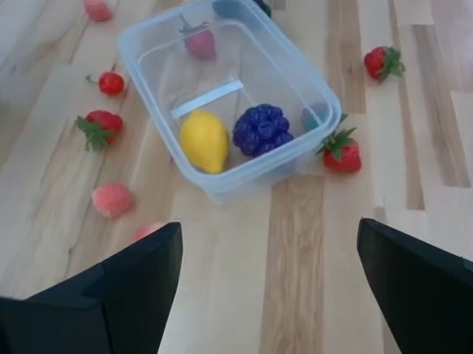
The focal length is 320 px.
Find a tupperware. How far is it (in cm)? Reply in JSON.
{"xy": [260, 72], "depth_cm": 30.8}
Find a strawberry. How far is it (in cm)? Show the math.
Location: (382, 60)
Endpoints: (378, 47), (388, 76)
Apparent size = √((388 − 378)² + (76 − 47)²) = 31 px
Real size ≈ 3.1 cm
Depth = focal length × real size / apparent size = 320 × 3.1 / 31 = 32.0 cm
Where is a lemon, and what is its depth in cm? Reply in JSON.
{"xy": [203, 131], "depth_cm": 27.6}
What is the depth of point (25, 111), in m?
0.344
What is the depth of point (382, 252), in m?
0.090
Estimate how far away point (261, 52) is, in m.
0.292
